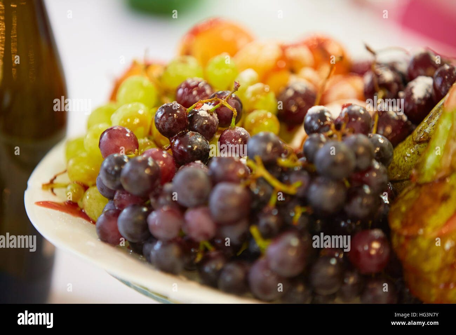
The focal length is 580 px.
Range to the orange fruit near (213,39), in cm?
39.9 centimetres

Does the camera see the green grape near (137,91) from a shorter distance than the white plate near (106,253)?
No

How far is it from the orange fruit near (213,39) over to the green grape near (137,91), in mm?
105 millimetres

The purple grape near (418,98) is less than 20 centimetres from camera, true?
No

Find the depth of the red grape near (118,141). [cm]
25.7 centimetres

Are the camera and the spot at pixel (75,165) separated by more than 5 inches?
Yes

